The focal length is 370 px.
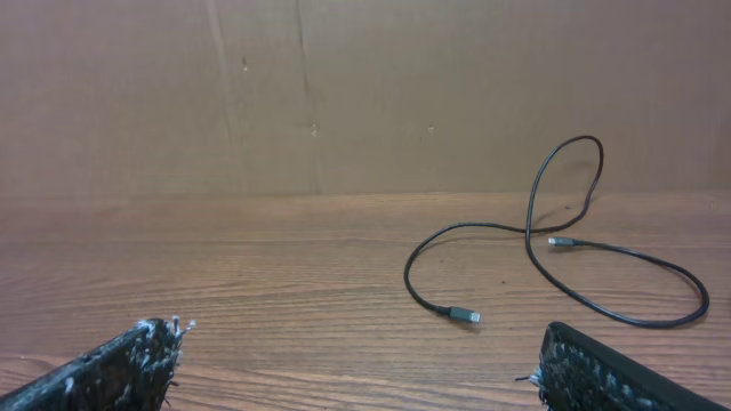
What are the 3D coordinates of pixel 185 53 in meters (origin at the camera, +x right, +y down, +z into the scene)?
(-0.283, -0.242, 0.590)

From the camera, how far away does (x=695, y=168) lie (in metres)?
0.552

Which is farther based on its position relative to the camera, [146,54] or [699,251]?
[146,54]

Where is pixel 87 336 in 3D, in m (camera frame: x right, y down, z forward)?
(-0.279, 0.134, 0.372)

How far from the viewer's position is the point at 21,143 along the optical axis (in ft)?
2.294

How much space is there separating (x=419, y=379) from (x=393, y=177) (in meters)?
0.378

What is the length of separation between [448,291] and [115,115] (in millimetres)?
638

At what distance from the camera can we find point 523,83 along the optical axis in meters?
0.540

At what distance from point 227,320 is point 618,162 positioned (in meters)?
0.592

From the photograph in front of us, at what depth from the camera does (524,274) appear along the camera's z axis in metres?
0.409

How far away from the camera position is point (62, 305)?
0.422 meters

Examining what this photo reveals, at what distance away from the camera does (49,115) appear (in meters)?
0.667

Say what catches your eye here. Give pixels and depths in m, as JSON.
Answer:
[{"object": "brown cardboard wall", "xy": [342, 93], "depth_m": 0.582}]

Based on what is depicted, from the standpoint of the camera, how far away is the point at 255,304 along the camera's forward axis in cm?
40.0

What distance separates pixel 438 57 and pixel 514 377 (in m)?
0.432

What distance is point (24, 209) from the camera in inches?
27.73

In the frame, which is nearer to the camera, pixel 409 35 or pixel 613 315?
pixel 613 315
